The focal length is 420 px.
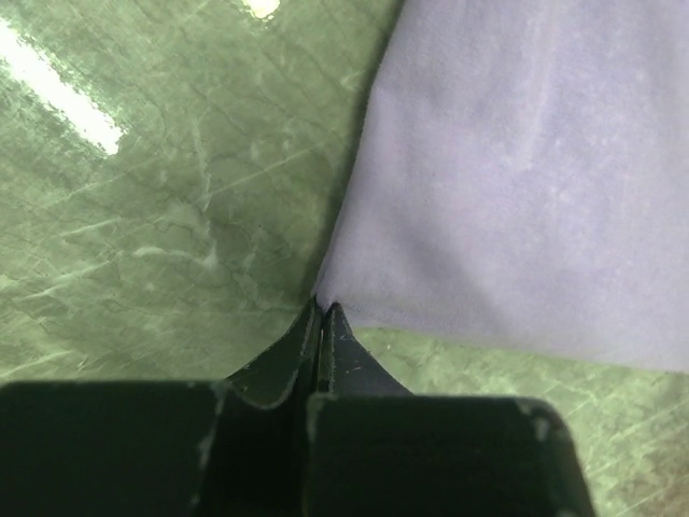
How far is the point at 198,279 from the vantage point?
135 mm

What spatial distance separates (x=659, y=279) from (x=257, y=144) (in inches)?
7.48

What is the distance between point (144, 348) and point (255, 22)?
0.11 m

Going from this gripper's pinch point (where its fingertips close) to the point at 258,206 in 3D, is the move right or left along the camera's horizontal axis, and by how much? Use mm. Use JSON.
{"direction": "left", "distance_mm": 20}

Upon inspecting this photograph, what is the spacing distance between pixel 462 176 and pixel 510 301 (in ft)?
0.19

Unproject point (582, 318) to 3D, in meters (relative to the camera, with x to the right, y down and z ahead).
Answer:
(0.105, 0.025, 0.183)

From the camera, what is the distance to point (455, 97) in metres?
0.13

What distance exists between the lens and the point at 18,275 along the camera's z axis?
0.12 meters

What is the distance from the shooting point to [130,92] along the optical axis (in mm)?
108

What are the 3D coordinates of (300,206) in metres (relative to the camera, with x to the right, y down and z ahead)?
(-0.013, -0.018, 0.136)

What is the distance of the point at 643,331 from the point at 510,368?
2.65 inches

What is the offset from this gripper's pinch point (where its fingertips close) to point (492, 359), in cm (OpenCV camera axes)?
(7.6, 2.8, 4.7)

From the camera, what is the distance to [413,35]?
120mm

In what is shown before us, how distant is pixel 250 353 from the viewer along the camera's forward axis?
15.4 centimetres

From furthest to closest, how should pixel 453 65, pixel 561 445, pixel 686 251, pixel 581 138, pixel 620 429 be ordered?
1. pixel 620 429
2. pixel 686 251
3. pixel 581 138
4. pixel 453 65
5. pixel 561 445

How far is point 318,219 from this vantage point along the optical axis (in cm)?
13.9

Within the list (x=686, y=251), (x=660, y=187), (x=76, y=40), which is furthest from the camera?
(x=686, y=251)

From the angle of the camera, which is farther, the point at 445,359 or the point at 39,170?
the point at 445,359

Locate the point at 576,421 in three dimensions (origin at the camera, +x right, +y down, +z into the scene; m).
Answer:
(0.137, 0.094, 0.244)

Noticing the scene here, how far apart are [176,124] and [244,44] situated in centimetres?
2.8

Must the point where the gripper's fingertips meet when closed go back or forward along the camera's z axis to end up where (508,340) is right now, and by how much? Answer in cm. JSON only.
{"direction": "forward", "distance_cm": 2.8}

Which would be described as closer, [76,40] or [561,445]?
[561,445]

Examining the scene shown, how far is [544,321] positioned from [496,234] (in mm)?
51

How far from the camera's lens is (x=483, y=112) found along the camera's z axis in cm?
13.3

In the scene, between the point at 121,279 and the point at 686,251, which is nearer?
the point at 121,279

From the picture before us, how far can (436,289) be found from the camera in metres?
0.15

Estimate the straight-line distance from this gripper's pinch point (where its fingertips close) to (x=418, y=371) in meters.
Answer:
0.06
